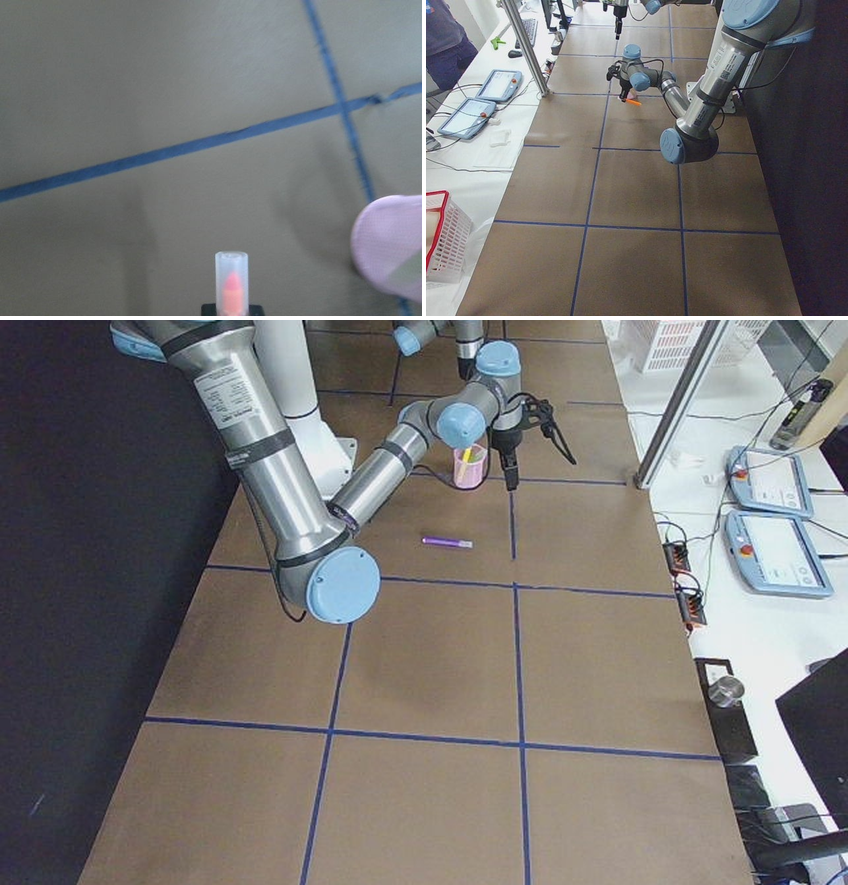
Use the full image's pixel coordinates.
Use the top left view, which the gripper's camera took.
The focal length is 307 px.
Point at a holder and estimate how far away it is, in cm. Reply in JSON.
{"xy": [390, 246], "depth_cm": 23.2}
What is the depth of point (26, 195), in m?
0.228
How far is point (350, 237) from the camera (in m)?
0.236
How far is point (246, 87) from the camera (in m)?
0.248
